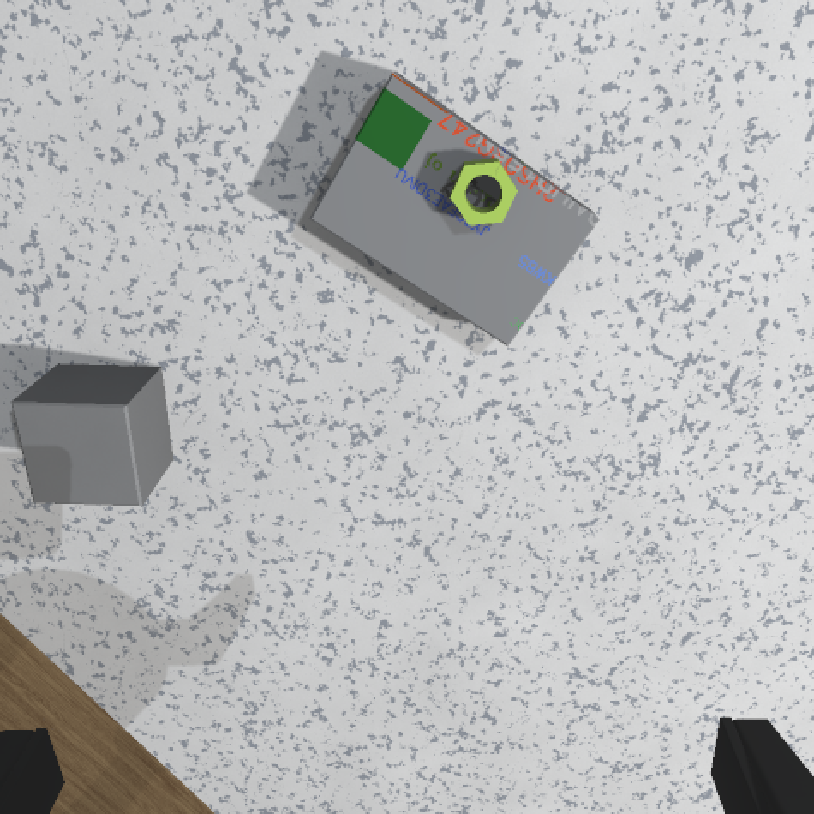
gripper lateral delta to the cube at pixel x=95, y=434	left 119 millimeters
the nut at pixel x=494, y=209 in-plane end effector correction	right 25 millimeters, up 31 millimeters
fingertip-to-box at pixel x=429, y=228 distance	215 millimeters
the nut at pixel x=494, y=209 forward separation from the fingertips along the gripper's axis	204 millimeters
